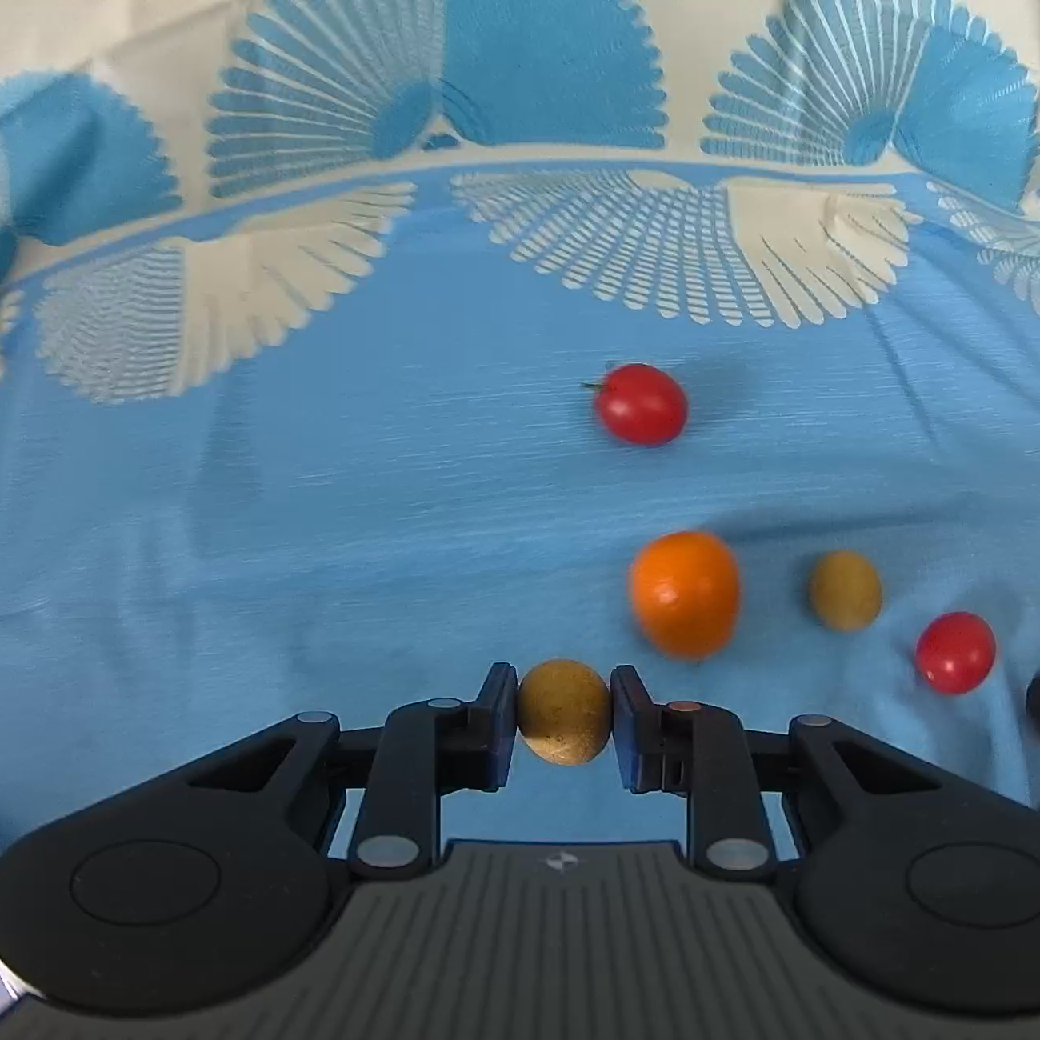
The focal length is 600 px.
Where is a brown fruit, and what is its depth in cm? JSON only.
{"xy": [563, 711], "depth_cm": 12.7}
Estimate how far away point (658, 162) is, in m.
0.30
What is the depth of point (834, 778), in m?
0.07
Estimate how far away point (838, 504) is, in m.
0.21
